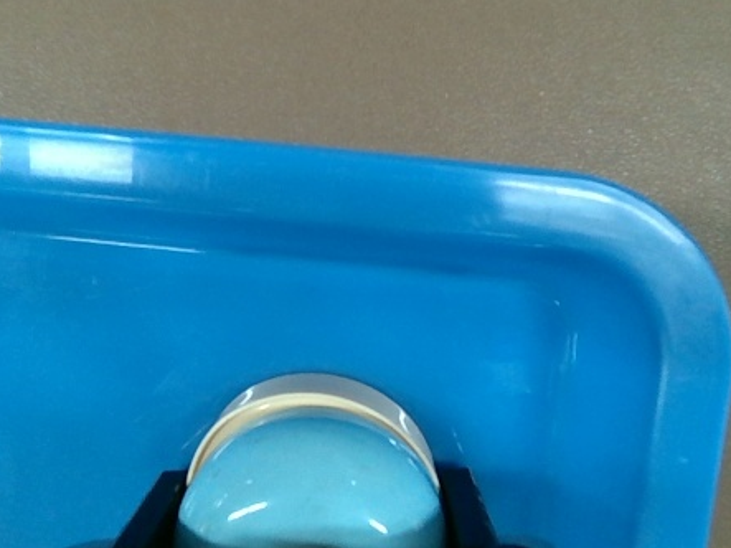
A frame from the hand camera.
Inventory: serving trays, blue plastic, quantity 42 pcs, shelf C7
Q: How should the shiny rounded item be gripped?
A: Hold it gently but firmly by its sides, as its smooth, glossy surface could slip.
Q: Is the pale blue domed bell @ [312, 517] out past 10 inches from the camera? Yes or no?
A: No
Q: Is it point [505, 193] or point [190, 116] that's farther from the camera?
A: Depth comparison of point [505, 193] and point [190, 116]: the farther is point [190, 116].
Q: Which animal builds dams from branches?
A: The beaver
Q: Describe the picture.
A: A glossy light blue domed object with a pale rim sits between dark gripper fingers over a blue tray on a brown surface.
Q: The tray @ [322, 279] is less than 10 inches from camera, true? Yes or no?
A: Yes
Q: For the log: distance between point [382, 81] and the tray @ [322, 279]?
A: The actual distance between point [382, 81] and the tray @ [322, 279] is close to 1.9 inches.
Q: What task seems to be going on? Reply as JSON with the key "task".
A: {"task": "picking up or placing a domed object on a tray"}
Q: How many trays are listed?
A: 42 pcs
